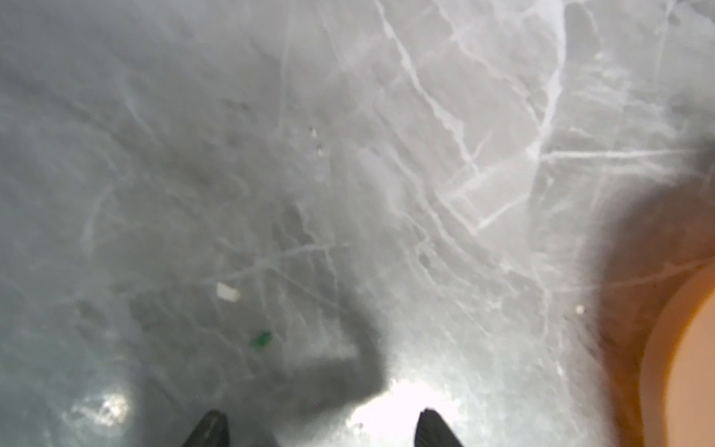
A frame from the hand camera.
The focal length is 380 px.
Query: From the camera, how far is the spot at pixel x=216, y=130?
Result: 8.4cm.
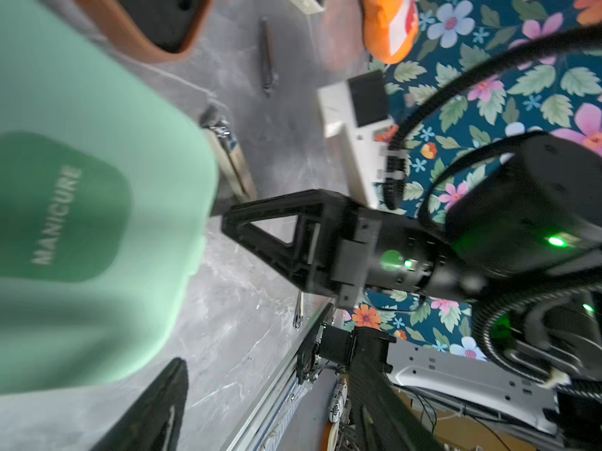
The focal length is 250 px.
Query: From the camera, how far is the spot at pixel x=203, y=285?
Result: 19.9cm.
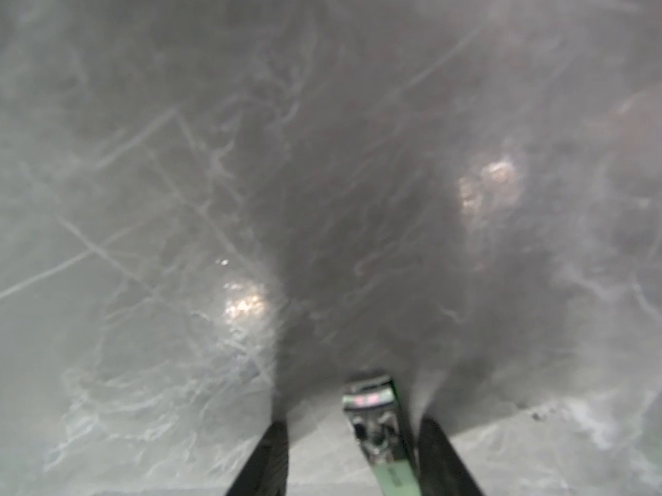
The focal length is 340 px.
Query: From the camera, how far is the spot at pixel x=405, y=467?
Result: 9.5cm.
